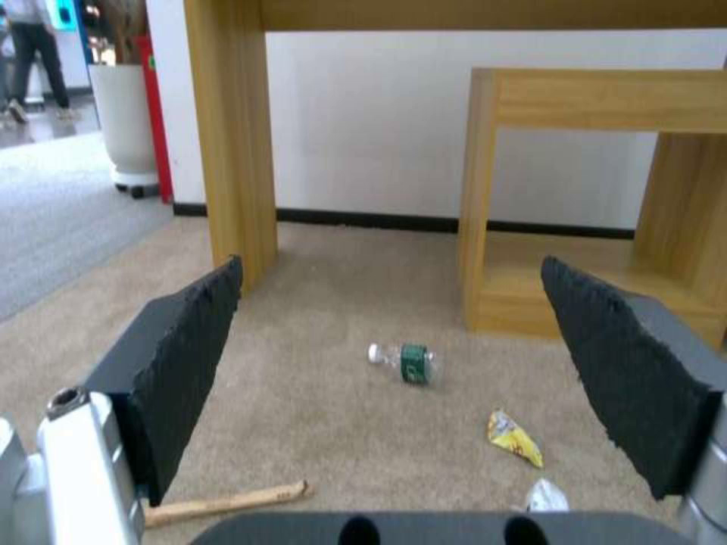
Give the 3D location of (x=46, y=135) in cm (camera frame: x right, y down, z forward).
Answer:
(-287.6, -93.0, 327.1)

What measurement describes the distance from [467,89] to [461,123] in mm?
88

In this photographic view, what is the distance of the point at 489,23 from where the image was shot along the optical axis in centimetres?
98.9

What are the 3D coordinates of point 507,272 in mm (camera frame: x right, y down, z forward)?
(378, -1, 955)

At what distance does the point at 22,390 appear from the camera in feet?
2.444

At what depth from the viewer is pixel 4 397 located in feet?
2.393

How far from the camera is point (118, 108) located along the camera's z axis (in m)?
1.652

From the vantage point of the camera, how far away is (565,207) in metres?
1.340

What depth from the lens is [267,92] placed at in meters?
1.144

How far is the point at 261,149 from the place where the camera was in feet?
3.694

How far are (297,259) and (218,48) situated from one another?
1.794 ft

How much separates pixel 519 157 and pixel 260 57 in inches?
36.36

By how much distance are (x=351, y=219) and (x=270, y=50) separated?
1.872ft

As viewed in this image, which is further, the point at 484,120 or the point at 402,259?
the point at 402,259

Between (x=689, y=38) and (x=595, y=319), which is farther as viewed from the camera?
(x=689, y=38)

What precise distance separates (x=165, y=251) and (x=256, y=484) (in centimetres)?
95.6

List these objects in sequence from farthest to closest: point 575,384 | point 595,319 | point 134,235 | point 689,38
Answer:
1. point 134,235
2. point 689,38
3. point 575,384
4. point 595,319

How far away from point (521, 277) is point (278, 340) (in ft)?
2.048

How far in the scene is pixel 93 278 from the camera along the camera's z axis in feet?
3.717

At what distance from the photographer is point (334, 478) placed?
58.7cm

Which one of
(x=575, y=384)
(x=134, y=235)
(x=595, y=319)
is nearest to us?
(x=595, y=319)

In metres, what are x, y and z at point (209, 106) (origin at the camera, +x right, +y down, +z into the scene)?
(-0.352, -0.284, 0.825)

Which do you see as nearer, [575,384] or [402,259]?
[575,384]
